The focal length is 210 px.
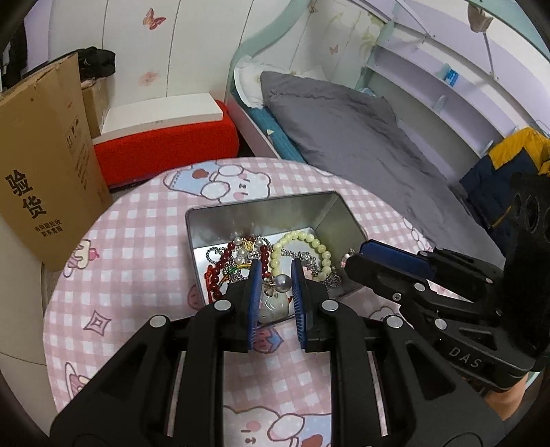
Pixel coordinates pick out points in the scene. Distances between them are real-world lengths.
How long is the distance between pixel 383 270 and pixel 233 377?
5.61 inches

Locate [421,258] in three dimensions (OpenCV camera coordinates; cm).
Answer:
(9.9, 3.1, 11.9)

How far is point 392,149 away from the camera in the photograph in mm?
967

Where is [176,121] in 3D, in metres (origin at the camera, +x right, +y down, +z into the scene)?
(-0.477, -0.434, 0.870)

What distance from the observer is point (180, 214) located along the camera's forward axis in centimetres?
21.4

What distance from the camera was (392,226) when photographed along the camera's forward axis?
30.0 centimetres

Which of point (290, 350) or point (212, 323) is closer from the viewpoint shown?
point (212, 323)

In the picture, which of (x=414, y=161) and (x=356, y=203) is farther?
(x=414, y=161)

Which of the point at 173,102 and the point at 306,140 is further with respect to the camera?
the point at 173,102

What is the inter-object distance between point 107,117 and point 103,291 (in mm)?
1099

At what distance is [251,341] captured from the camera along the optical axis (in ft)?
0.232

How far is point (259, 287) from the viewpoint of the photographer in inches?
3.92

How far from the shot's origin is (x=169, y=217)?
8.17 inches

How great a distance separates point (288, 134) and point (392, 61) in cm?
129.5

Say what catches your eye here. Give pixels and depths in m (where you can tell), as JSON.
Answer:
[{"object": "grey pearl", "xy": [284, 283]}, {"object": "red stool", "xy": [165, 148], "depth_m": 0.895}, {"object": "tall cardboard box", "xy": [45, 172]}, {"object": "open metal tin", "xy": [261, 213], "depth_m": 0.186}, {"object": "pink checked cloth", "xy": [138, 241], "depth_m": 0.180}, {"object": "cream bead bracelet", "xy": [309, 241]}]

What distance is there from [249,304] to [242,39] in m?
1.336

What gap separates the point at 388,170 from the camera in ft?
2.675

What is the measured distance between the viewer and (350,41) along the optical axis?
1.146 m
